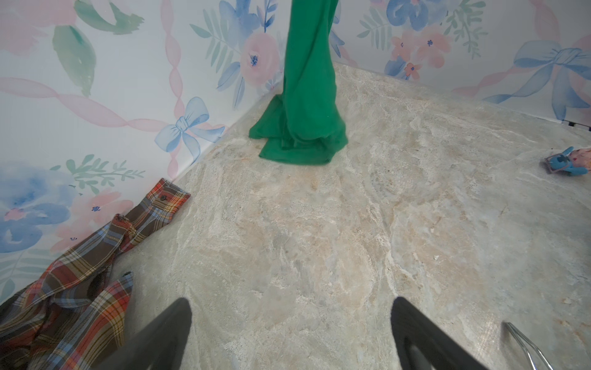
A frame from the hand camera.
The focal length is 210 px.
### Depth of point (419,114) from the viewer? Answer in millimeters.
484 mm.

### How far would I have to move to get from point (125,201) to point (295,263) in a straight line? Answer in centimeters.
40.3 cm.

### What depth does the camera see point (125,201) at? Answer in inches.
18.2 in.

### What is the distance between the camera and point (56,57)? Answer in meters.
0.306 m.

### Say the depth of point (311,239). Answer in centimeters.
37.9 cm.

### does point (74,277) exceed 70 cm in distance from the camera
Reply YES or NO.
NO.

